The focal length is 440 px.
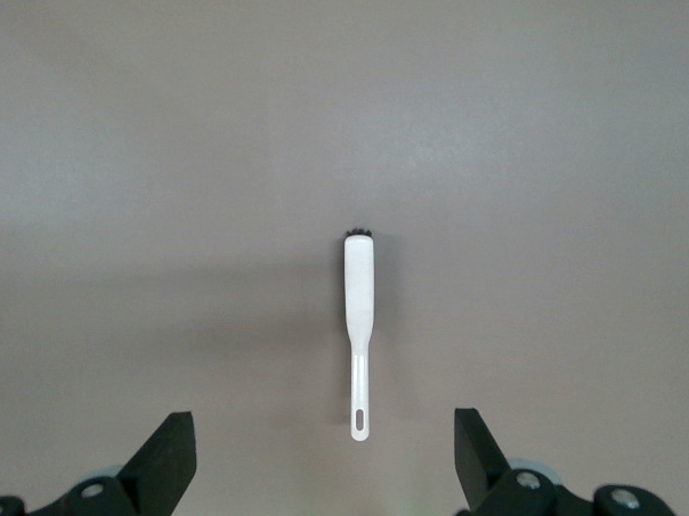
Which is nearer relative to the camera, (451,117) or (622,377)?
(451,117)

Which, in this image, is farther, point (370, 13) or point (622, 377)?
point (622, 377)

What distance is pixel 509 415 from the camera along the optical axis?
66.5cm

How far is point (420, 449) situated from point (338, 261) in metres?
0.321

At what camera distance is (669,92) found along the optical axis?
58.5 centimetres

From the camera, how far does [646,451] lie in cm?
66.5

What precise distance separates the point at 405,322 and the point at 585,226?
29.2cm

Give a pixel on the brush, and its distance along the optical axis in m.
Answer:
(358, 288), 0.600 m

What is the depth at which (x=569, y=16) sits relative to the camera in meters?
0.577

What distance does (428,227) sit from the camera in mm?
627

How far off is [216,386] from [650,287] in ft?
2.171

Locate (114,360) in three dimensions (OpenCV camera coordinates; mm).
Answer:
(-351, 157, 678)

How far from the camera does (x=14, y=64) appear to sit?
0.617m

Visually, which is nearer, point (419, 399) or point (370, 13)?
point (370, 13)

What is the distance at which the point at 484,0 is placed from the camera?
578 mm

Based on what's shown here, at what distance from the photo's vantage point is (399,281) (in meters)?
0.641

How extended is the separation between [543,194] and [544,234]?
57 millimetres

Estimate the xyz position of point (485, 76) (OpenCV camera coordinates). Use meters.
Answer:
(0.192, -0.247, 0.593)
